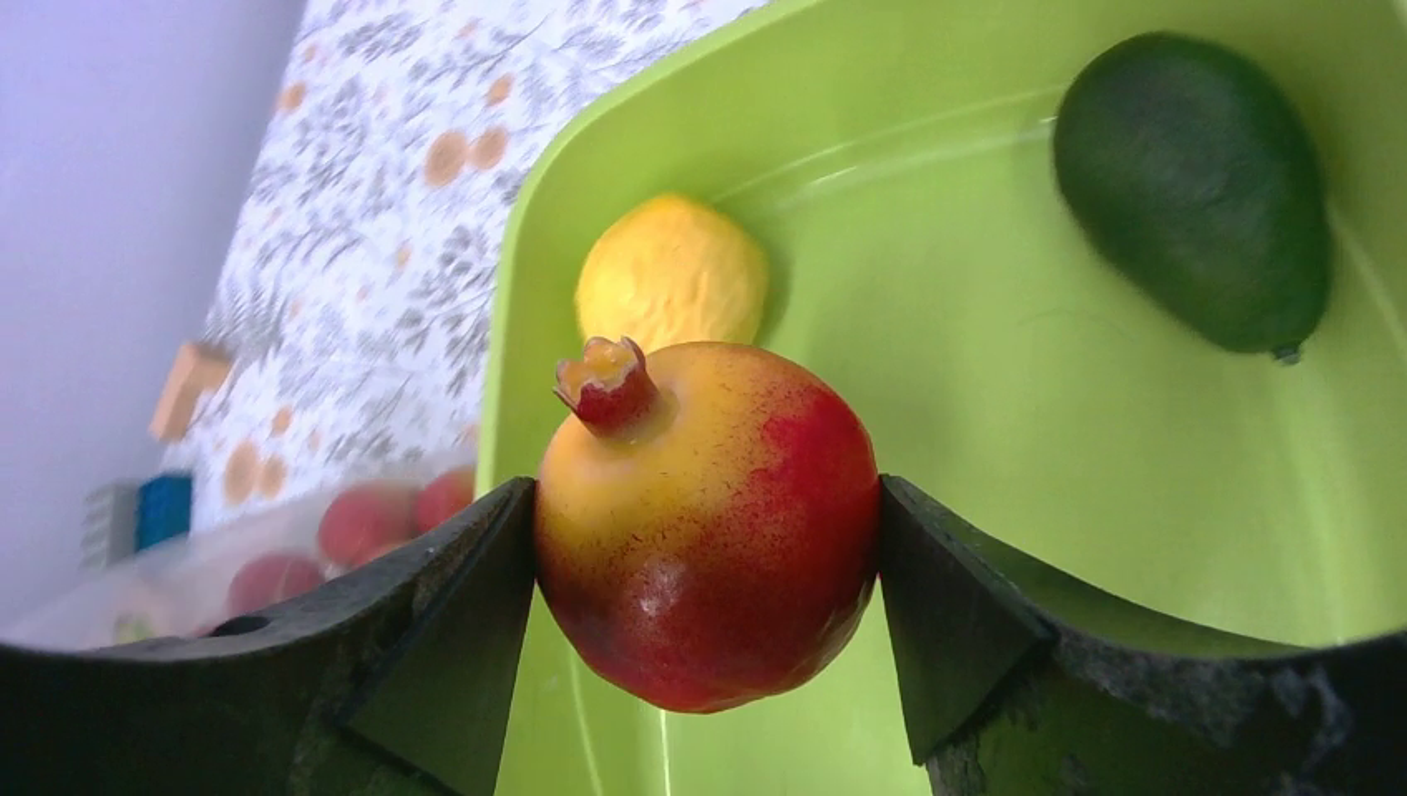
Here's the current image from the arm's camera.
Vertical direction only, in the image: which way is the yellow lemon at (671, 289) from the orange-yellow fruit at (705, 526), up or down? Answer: up
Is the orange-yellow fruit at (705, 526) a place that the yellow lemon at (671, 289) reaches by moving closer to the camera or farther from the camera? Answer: closer
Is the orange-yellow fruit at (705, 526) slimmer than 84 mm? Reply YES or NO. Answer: YES
